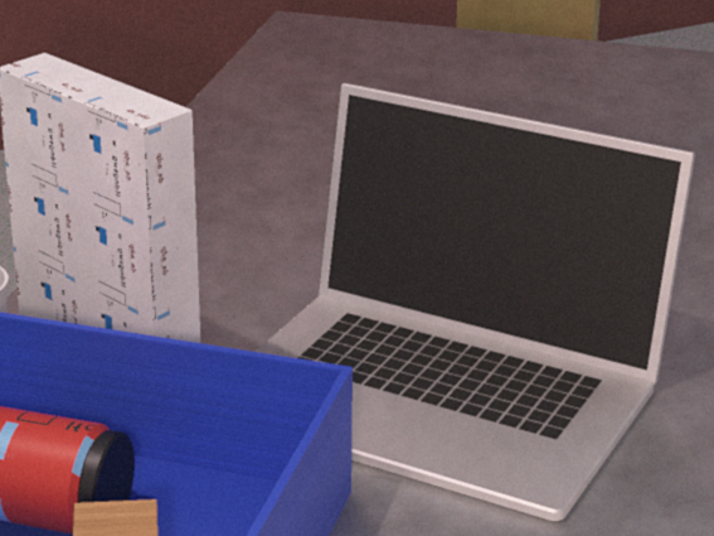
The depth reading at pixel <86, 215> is 1.5m.
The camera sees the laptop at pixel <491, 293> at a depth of 1.6m.
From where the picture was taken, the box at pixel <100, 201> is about 1.4m away.
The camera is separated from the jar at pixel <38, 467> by 1.3m.
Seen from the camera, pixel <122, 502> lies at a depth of 1.2m.
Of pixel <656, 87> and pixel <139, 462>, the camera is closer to pixel <139, 462>.
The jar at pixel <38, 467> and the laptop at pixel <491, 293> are 0.5m apart.
